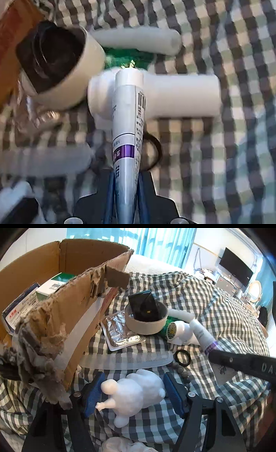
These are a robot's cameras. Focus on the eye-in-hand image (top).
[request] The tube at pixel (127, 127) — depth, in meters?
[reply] 0.127 meters
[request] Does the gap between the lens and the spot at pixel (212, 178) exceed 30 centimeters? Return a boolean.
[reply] False
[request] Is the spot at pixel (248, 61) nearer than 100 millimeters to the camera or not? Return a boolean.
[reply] False
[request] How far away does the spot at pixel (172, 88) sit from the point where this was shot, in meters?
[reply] 0.172 meters
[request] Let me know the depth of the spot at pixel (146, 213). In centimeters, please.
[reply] 8.4 centimeters
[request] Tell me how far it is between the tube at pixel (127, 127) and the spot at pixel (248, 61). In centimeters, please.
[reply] 11.5 centimeters
